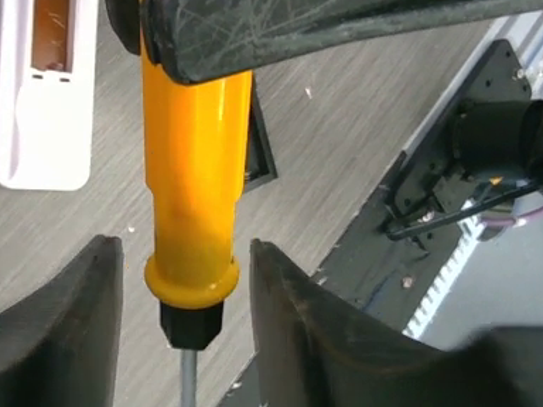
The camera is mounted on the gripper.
Input: How far does the hand have to reach forward to get level with the remote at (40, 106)? Use inches.
Output: Approximately 4.7 in
Input: Is the gripper lined up with the remote to within 2 in? Return a boolean.
Output: False
Input: Tell me how far the end effector's fingertips are from the screwdriver. Use inches.
Output: Approximately 2.4 in
